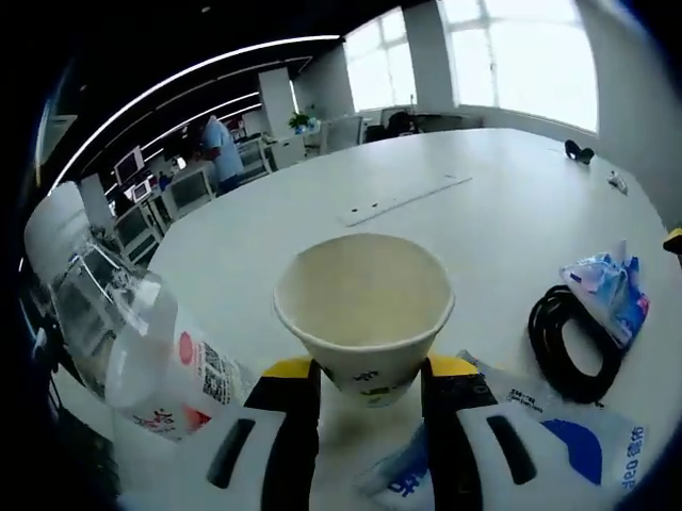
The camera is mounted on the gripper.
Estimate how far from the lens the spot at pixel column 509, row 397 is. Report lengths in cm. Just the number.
10.8
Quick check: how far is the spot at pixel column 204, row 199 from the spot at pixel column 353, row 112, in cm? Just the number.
338.4
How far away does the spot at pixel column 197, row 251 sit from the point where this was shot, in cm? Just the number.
35.6
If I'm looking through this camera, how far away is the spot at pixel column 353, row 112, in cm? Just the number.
374.6
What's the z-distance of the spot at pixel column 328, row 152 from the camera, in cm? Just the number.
157.0
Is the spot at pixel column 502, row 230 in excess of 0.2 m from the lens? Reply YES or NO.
YES
